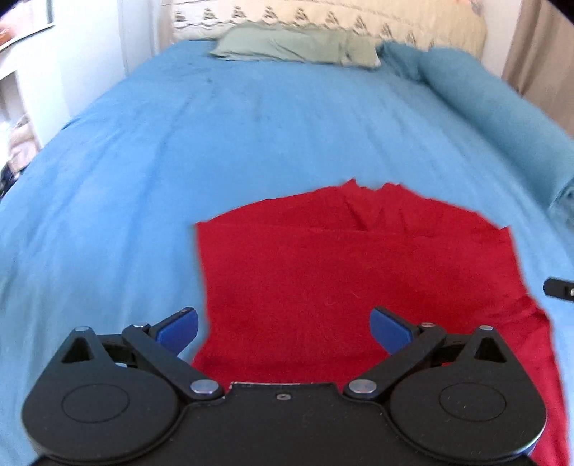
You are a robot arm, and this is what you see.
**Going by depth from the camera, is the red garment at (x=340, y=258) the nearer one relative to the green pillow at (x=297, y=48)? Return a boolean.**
True

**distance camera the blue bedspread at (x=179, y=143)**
It's roughly 44.2 centimeters from the lens.

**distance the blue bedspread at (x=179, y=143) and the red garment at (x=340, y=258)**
Best guess: 36.4 centimeters.

